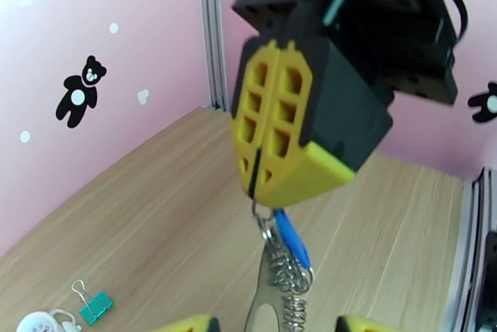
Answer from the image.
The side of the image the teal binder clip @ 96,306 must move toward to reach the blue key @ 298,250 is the right.
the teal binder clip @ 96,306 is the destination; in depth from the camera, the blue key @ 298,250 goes farther
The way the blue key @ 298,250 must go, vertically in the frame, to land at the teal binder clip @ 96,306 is down.
